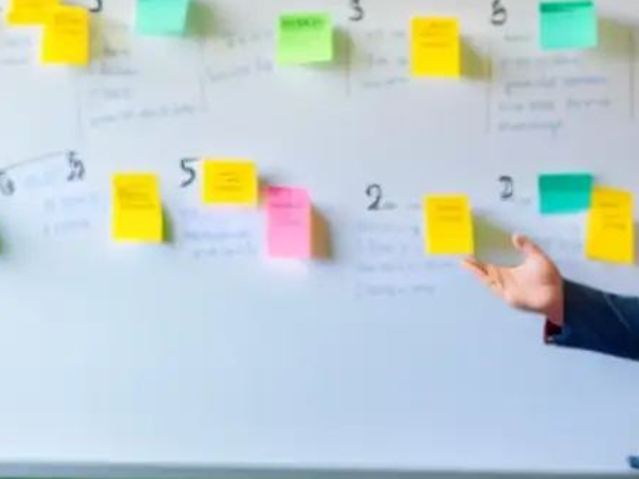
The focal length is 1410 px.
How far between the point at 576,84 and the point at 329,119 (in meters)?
0.50

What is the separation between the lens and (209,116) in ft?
9.34

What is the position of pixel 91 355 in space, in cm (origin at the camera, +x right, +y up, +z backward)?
(-45, -23, -281)

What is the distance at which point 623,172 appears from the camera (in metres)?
2.79

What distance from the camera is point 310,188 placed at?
282 centimetres

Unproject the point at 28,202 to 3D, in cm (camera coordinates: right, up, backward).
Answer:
(-58, 7, -286)

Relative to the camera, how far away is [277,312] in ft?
9.18

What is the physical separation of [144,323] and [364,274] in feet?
1.46

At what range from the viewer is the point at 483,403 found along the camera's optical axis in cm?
276

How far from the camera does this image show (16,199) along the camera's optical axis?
2.86 metres

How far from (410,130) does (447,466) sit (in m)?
0.67

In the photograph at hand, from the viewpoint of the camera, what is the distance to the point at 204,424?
2.79 meters

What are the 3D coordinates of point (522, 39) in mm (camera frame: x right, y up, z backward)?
(405, 396, -2822)

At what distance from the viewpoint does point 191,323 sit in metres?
2.81

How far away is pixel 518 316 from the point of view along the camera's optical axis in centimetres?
278

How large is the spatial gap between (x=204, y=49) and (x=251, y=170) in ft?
0.86

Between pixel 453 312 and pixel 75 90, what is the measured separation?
2.88 feet

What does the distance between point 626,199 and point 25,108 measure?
3.99ft
